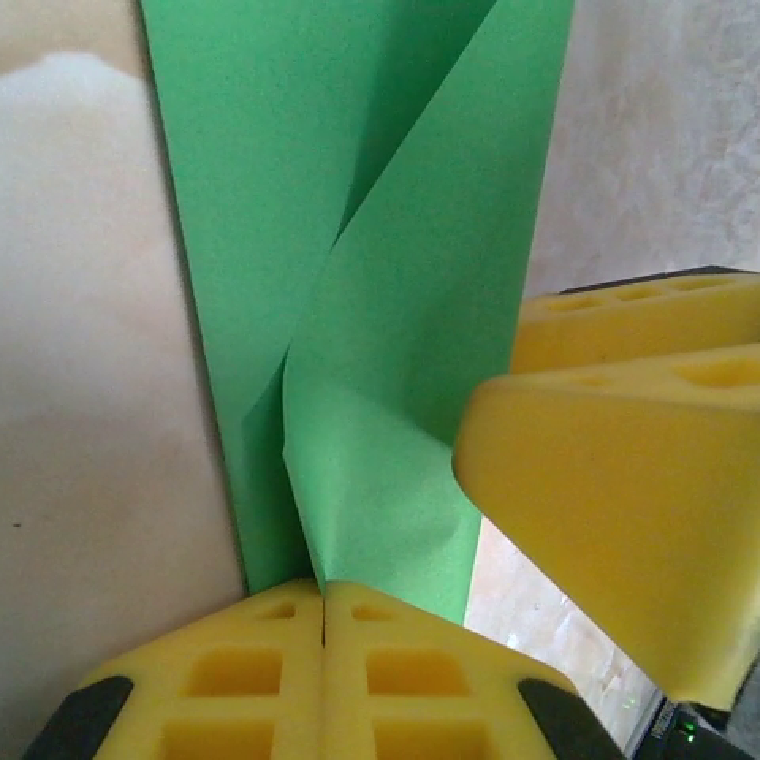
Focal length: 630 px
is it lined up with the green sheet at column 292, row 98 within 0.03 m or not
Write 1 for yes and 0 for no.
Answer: 0
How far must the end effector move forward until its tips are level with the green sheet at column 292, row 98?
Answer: approx. 1.3 cm
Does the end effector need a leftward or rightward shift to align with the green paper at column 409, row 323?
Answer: right
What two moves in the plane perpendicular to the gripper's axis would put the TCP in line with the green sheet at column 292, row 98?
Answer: left 0.4 cm, up 7.0 cm
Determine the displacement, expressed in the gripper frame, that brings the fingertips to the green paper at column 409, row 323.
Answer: right 1.2 cm, up 4.0 cm, forward 1.6 cm
